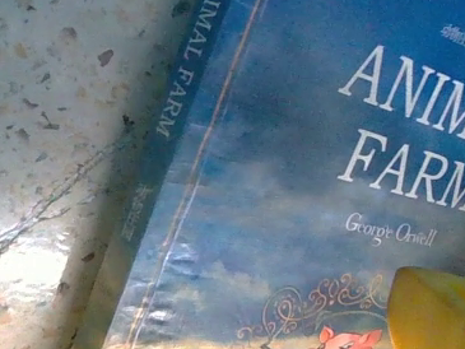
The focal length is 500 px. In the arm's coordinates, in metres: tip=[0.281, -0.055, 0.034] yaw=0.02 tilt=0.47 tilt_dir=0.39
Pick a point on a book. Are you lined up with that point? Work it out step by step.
Book: pixel (372, 113)
Where the gripper would land: (163, 262)
Offset right in the image ~ 0.053 m
Offset up in the image ~ 0.025 m
Image right, in the arm's axes = (cos(yaw), sin(yaw)) = (cos(0.02), sin(0.02)) = (1.000, 0.020)
Image up, in the arm's axes = (-sin(yaw), cos(yaw)) = (-0.020, 1.000)
Move = offset right * image right + offset up * image up = 0.053 * (1.000, 0.020) + 0.025 * (-0.020, 1.000) = (0.052, 0.026) m
New position = tip + move = (0.281, -0.055) + (0.052, 0.026) = (0.333, -0.029) m
Length of the move = sqrt(0.052**2 + 0.026**2) = 0.058 m
Lined up (within 0.02 m)? 0.058 >= 0.02, so no
